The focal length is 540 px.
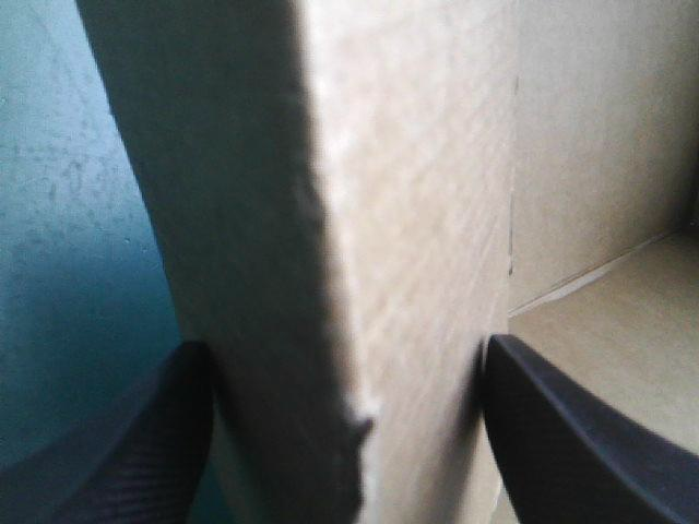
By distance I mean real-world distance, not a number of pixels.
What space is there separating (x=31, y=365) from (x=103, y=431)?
221 mm

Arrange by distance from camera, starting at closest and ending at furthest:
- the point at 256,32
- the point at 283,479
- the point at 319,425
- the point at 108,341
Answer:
the point at 256,32 < the point at 319,425 < the point at 283,479 < the point at 108,341

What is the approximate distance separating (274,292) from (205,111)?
2.8cm

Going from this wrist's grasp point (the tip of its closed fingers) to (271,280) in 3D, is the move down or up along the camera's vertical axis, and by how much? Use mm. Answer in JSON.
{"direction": "up", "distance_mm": 25}

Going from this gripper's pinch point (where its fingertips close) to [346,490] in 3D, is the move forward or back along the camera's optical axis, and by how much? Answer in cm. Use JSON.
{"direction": "back", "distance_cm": 3.9}

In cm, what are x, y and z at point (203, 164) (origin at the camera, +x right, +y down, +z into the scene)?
(-2.2, -1.1, 8.4)

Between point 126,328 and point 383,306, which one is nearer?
point 383,306

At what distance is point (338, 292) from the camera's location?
0.225 ft

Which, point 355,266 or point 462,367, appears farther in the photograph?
point 462,367

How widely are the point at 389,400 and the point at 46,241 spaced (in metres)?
0.26

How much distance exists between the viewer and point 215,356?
112 mm

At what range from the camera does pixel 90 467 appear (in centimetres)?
7.1

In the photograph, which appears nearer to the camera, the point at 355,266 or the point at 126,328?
the point at 355,266

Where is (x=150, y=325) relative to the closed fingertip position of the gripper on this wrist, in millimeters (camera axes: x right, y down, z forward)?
(-109, 18, 179)

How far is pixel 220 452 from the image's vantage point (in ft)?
0.45

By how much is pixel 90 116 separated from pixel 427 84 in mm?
281

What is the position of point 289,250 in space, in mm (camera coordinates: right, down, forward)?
(-7, 2, 71)

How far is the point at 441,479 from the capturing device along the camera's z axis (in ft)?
0.36

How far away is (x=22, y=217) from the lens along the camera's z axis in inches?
10.96

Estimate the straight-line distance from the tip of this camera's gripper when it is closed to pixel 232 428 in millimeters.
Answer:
29

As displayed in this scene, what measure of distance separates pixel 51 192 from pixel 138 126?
0.725 ft

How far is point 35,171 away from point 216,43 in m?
0.26

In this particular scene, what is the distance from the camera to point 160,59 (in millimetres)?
84

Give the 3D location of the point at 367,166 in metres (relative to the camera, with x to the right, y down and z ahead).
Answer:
(0.003, -0.009, 0.069)

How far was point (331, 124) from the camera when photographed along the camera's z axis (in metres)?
0.06

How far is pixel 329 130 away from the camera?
61 millimetres

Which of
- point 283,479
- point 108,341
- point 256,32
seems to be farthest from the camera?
point 108,341
